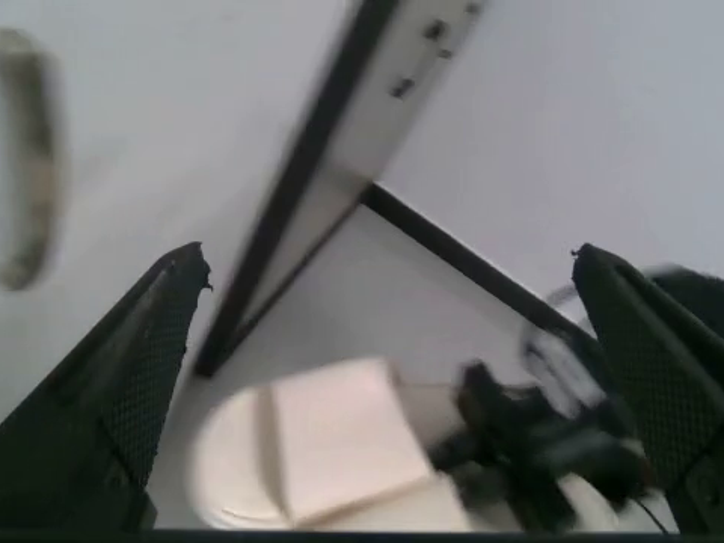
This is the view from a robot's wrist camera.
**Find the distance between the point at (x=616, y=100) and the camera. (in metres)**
Somewhere near 1.149m.

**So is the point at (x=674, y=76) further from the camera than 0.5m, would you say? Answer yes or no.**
yes

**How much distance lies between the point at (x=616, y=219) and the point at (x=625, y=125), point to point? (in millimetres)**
277mm or so.

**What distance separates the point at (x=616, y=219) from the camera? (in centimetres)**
Around 134.9cm.

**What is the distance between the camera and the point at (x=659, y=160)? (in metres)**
Depth: 1.220m.

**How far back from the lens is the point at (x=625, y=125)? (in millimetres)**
1175mm or so.

